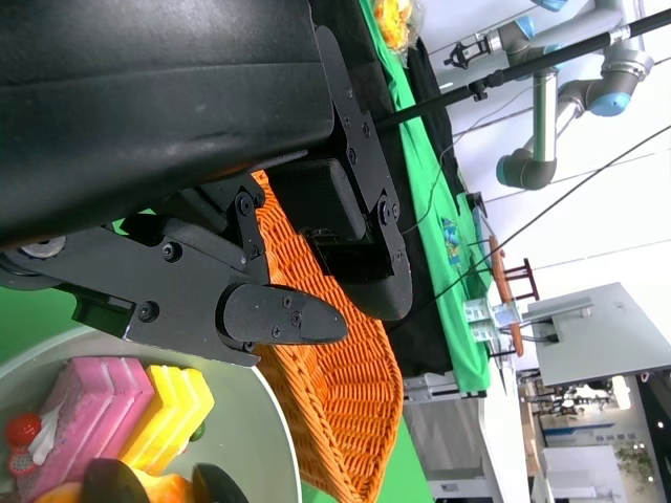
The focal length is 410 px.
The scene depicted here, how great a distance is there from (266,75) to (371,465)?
378mm

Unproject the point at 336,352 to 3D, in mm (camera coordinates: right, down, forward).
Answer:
(-7, 113, 465)

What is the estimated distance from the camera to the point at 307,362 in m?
0.442

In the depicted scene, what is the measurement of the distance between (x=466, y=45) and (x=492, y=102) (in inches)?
19.40

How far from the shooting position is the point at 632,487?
4330 mm

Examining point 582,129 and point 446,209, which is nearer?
point 446,209

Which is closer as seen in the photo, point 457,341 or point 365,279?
point 365,279

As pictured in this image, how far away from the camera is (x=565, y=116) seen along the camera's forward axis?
4.735ft

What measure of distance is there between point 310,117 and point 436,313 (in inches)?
35.57

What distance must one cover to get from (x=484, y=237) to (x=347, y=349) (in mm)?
1290

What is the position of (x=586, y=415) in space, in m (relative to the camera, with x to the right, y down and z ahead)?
(2.792, 1.867, 4.653)

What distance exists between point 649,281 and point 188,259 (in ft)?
7.171

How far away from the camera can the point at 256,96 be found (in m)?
0.072

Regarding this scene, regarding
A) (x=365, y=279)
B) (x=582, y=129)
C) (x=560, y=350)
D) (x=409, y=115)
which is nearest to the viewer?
(x=365, y=279)

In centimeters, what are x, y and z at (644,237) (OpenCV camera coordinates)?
(127.5, -6.4, 171.8)

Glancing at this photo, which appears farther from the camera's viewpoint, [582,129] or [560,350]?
[582,129]

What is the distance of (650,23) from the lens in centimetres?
68.8

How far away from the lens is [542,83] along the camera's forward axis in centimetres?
122.4

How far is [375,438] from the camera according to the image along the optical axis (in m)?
0.406

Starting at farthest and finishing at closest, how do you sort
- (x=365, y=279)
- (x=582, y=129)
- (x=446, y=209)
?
(x=582, y=129), (x=446, y=209), (x=365, y=279)

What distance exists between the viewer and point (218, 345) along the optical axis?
0.322 feet

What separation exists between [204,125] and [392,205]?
0.084 meters

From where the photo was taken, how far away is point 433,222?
0.923 metres
